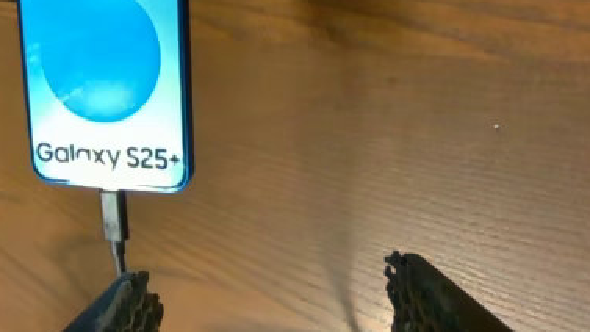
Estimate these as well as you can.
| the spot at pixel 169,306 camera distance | 41 cm |
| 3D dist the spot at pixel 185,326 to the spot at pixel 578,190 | 29 cm |
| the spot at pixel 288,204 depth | 35 cm |
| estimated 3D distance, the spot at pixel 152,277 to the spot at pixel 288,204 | 15 cm |
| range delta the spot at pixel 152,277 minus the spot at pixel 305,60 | 8 cm |
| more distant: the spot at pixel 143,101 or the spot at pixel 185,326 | the spot at pixel 185,326 |
